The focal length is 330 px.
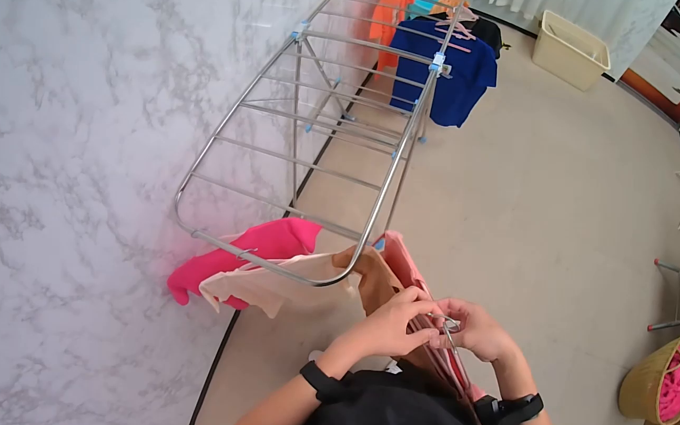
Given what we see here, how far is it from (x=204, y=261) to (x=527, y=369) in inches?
27.57

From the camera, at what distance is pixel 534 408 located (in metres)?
0.318

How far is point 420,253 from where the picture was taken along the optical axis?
62.58 inches

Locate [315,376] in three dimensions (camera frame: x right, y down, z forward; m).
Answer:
(-0.035, 0.206, 0.373)

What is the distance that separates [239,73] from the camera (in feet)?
2.742

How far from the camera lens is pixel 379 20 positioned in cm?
127.5

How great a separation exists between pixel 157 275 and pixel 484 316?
2.689 feet

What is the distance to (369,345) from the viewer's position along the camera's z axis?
0.394m

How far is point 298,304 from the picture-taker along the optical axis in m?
1.330

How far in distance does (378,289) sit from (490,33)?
1.205m

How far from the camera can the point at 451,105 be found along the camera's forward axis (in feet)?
4.672

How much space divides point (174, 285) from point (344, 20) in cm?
125.3

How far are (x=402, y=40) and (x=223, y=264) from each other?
1030 millimetres

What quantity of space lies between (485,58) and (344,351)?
123.4 cm

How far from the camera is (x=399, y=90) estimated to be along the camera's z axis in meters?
1.458

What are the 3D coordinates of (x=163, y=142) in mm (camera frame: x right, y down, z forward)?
(-412, -169, 664)

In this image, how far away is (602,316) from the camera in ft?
4.527

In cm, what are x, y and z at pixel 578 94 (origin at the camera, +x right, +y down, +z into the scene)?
(182.6, -98.7, 190.1)
